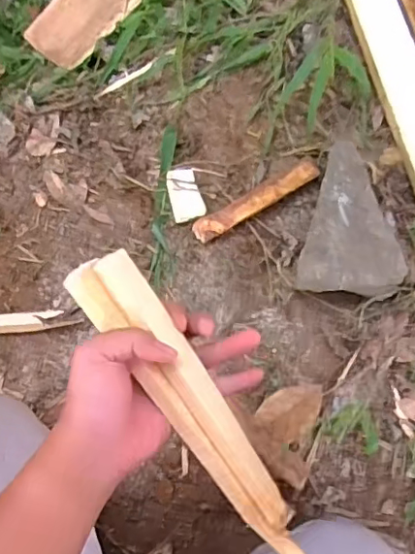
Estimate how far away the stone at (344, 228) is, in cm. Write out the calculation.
Edges: (351, 141), (351, 293)
Real span ≈ 17.9 cm
Span in pixels = 293 - 141 = 152 px
Focal length ≈ 570 px
Distance from the camera = focal length × real span / span in pixels = 570 × 17.9 / 152 = 67.1 cm
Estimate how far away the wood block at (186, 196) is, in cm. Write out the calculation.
Edges: (178, 168), (191, 221)
Real span ≈ 7.1 cm
Span in pixels = √((191 - 178)² + (221 - 168)²) = 55 px
Distance from the camera = focal length × real span / span in pixels = 570 × 7.1 / 55 = 73.6 cm
